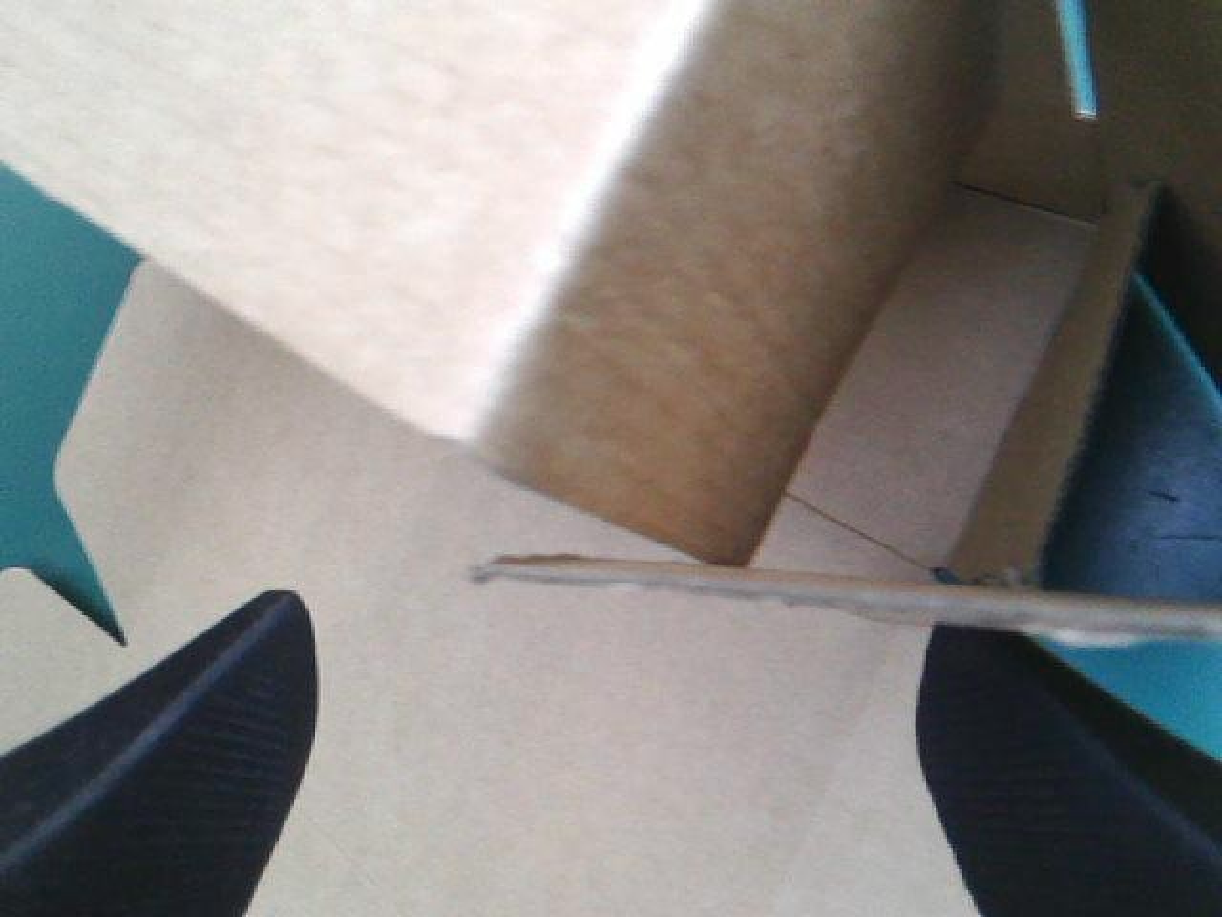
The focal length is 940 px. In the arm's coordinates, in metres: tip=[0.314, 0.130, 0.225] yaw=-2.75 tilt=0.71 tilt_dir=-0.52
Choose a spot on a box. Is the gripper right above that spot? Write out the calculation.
Box: pixel (384, 172)
Going straight down, the gripper lands at: (870, 629)
Error right in the image ≈ -0.005 m
Error up in the image ≈ 0.051 m
Image right, in the arm's axes = (cos(yaw), sin(yaw)) = (cos(-2.75), sin(-2.75)) = (-0.924, -0.382)
Image up, in the arm's axes = (-sin(yaw), cos(yaw)) = (0.382, -0.924)
Move = error right × image right + error up × image up = -0.005 × (-0.924, -0.382) + 0.051 × (0.382, -0.924) = (0.024, -0.045) m
Target = tip + move = (0.314, 0.130) + (0.024, -0.045) = (0.338, 0.085) m
Length of the move = √(0.024² + (-0.045)²) = 0.051 m
Lined up (within 0.02 m)? 0.051 ≥ 0.02, so no
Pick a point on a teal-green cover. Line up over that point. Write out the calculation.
Teal-green cover: pixel (39, 383)
Going straight down, the gripper lands at: (870, 629)
Error right in the image ≈ -0.384 m
Error up in the image ≈ 0.098 m
Image right, in the arm's axes = (cos(yaw), sin(yaw)) = (cos(-2.75), sin(-2.75)) = (-0.924, -0.382)
Image up, in the arm's axes = (-sin(yaw), cos(yaw)) = (0.382, -0.924)
Move = error right × image right + error up × image up = -0.384 × (-0.924, -0.382) + 0.098 × (0.382, -0.924) = (0.392, 0.056) m
Target = tip + move = (0.314, 0.130) + (0.392, 0.056) = (0.706, 0.186) m
Length of the move = √(0.392² + 0.056²) = 0.396 m
Lined up already (within 0.02 m)? 0.396 ≥ 0.02, so no
